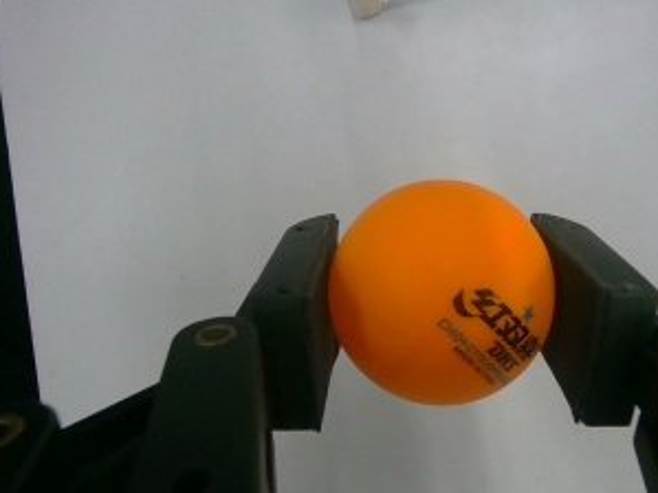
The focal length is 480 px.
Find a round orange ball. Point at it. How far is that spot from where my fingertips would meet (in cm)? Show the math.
Where the fingertips would meet: at (437, 291), depth ≈ 11.2 cm
Round orange ball: at (441, 291), depth ≈ 8.3 cm
Ahead = object depth − fingertip depth = 8.3 − 11.2 = -2.9 cm
Right of the fingertips ≈ -0.2 cm
Down from the fingertips ≈ -0.2 cm
Straight-line distance = √(ahead² + right² + down²) = √((-2.9)² + (-0.2)² + (-0.2)²) = 2.9 cm
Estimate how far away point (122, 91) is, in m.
0.204
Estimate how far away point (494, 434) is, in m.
0.178
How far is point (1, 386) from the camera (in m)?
0.308
